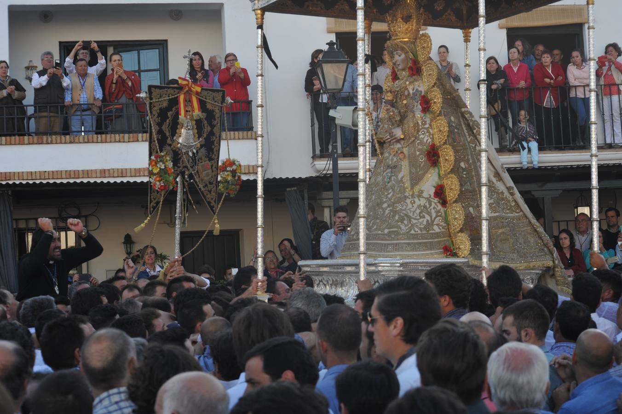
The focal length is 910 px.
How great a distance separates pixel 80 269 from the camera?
656 inches

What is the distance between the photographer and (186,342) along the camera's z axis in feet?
16.5

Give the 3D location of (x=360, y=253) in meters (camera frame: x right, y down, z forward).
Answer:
(0.44, 0.42, 8.16)

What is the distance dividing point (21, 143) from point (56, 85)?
1.19 metres

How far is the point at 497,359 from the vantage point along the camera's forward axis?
11.8 ft

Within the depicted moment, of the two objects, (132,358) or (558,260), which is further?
(558,260)

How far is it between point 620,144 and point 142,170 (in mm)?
8465

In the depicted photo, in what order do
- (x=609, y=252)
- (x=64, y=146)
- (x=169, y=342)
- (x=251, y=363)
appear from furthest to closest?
1. (x=64, y=146)
2. (x=609, y=252)
3. (x=169, y=342)
4. (x=251, y=363)

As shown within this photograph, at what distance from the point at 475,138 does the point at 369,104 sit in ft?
4.94

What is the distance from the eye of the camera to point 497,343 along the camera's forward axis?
14.5 ft

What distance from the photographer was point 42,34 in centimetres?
1750

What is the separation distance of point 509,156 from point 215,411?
13.5 meters

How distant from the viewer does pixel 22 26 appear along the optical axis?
57.3 ft

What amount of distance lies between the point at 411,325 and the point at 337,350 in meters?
0.49

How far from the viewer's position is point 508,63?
16.8m

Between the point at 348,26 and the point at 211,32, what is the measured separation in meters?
2.73

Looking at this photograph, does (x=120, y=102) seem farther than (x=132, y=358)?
Yes

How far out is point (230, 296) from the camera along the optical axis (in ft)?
25.0

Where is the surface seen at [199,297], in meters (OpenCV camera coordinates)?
(-0.80, 0.65, 6.53)

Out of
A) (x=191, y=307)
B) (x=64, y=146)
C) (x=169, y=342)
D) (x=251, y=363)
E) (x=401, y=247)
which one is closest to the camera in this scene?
(x=251, y=363)

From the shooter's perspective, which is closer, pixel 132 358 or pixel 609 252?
pixel 132 358

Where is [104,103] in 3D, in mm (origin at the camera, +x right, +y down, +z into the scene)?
(-3582, -1789, 15711)

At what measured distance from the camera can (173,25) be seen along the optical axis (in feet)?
58.2
